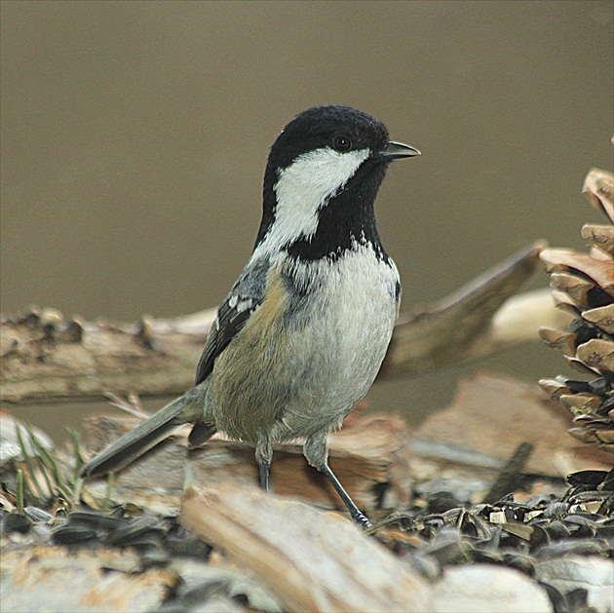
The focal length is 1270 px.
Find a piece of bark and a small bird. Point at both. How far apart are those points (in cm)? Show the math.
Piece of bark: pixel (292, 475), depth ≈ 31.8 cm
Small bird: pixel (295, 304), depth ≈ 28.2 cm
Difference in the image plane ≈ 4.3 cm
Depth difference = 31.8 - 28.2 = 3.6 cm
Total distance = √(difference in the image plane² + depth difference²) = √(4.3² + 3.6²) = 5.6 cm
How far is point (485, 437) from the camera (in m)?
0.334
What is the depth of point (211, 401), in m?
0.306
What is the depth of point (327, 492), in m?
0.311
